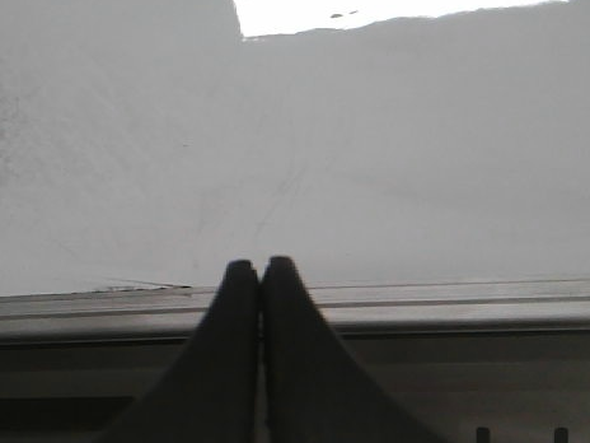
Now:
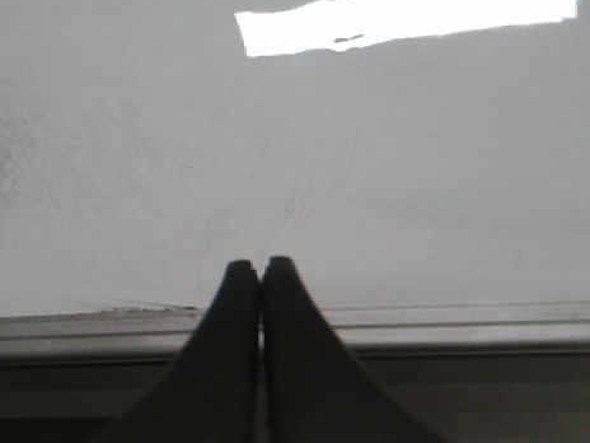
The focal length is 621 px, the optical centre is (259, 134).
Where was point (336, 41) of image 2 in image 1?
[333, 16]
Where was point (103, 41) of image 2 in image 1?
[97, 19]
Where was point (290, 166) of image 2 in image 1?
[285, 145]
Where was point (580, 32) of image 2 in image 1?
[577, 12]
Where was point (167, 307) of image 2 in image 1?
[162, 286]
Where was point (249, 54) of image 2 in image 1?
[244, 34]
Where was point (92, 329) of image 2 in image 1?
[87, 307]
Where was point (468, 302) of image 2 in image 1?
[462, 280]
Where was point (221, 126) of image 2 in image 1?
[216, 106]
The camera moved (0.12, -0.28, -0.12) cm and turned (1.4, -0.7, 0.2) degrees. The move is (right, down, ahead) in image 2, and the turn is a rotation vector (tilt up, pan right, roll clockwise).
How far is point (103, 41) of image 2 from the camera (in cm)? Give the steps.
Match in image 1: (97, 19)
Lens distortion: small
Corrected for the turn = (97, 19) rotated by (-1.4, 0.7, -0.2) degrees = (105, 36)
Shift in y = 36 - 41 = -5 px, too small to triangulate
Depth ≈ 34.6 cm
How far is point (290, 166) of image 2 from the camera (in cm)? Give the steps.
Match in image 1: (285, 145)
Lens distortion: small
Corrected for the turn = (285, 145) rotated by (-1.4, 0.7, -0.2) degrees = (293, 160)
Shift in y = 160 - 166 = -6 px, too small to triangulate
Depth ≈ 30.2 cm
